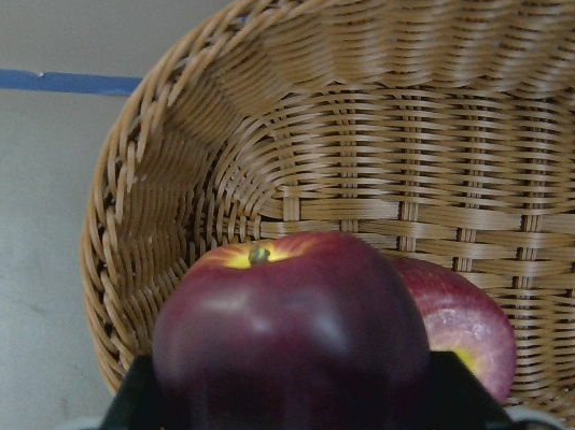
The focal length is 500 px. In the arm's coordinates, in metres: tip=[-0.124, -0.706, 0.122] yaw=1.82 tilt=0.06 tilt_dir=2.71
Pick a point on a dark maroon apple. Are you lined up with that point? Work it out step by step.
Dark maroon apple: at (291, 353)
Spot straight below the gripper: (293, 373)
Error right in the image ≈ -0.004 m
Error up in the image ≈ 0.018 m
Image right, in the arm's axes = (cos(yaw), sin(yaw)) = (cos(1.82), sin(1.82)) = (-0.247, 0.969)
Image up, in the arm's axes = (-sin(yaw), cos(yaw)) = (-0.969, -0.247)
Move = error right · image right + error up · image up = -0.004 · (-0.247, 0.969) + 0.018 · (-0.969, -0.247) = (-0.016, -0.008) m
Goal = tip + move = (-0.124, -0.706) + (-0.016, -0.008) = (-0.140, -0.714) m
Distance to move = √((-0.016)² + (-0.008)²) = 0.018 m
Lined up (within 0.02 m)? 0.018 < 0.02, so yes
